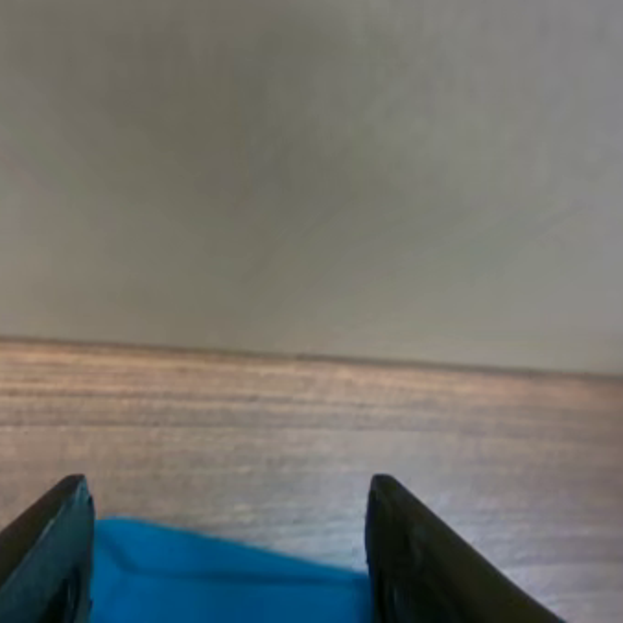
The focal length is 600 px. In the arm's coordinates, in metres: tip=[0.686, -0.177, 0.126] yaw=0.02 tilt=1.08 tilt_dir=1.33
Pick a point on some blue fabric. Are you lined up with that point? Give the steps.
Blue fabric: pixel (174, 575)
Where the gripper would land if lowered straight down: (54, 583)
Gap right in the picture ≈ 0.039 m
Gap up in the picture ≈ 0.004 m
Picture right, in the arm's axes = (cos(yaw), sin(yaw)) = (cos(0.02), sin(0.02)) = (1.000, 0.020)
Picture up, in the arm's axes = (-sin(yaw), cos(yaw)) = (-0.020, 1.000)
Move = gap right × picture right + gap up × picture up = 0.039 × (1.000, 0.020) + 0.004 × (-0.020, 1.000) = (0.039, 0.005) m
Target = tip + move = (0.686, -0.177) + (0.039, 0.005) = (0.725, -0.172) m
Distance to move = √(0.039² + 0.005²) = 0.039 m
Lined up (within 0.02 m)? 0.039 ≥ 0.02, so no
